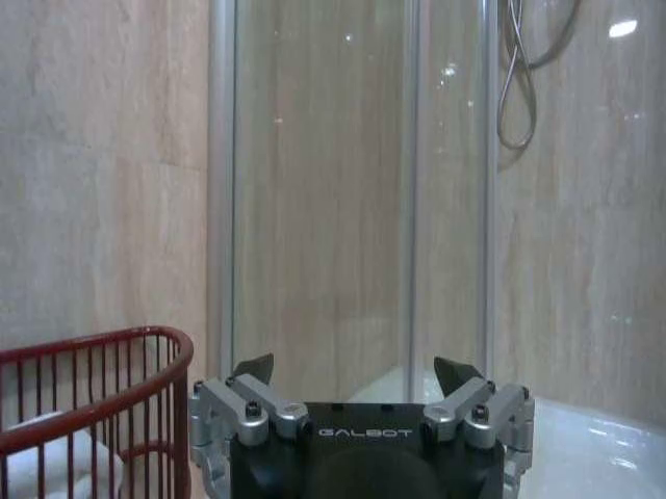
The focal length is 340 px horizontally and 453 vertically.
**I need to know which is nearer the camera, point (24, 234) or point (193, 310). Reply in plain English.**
Of the two, point (24, 234) and point (193, 310), the one nearest the camera is point (24, 234).

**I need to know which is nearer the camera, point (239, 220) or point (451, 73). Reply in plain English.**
Of the two, point (239, 220) and point (451, 73), the one nearest the camera is point (451, 73).

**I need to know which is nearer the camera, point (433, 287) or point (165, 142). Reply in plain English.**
Of the two, point (433, 287) and point (165, 142), the one nearest the camera is point (433, 287).

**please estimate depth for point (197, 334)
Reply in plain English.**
The z-distance from the camera to point (197, 334) is 554 mm.

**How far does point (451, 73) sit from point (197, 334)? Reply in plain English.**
Measured in 3D, the distance from point (197, 334) to point (451, 73) is 469 mm.

